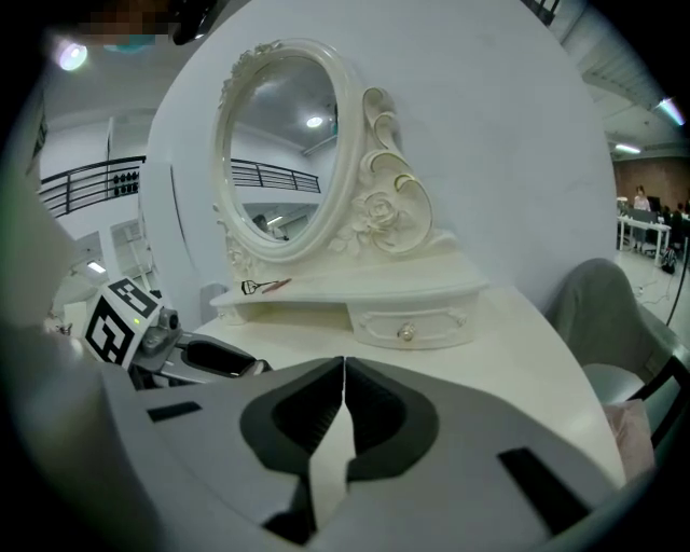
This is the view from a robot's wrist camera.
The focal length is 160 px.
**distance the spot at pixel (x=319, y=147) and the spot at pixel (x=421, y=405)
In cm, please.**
About 607.2 centimetres.

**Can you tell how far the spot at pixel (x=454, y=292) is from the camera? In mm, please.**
About 152 millimetres.

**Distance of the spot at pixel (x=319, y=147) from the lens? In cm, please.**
About 434.8 centimetres.

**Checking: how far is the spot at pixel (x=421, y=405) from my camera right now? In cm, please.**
About 5.2 centimetres.

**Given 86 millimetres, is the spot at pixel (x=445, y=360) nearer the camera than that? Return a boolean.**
False

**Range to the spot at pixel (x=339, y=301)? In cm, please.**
About 22.1 centimetres.

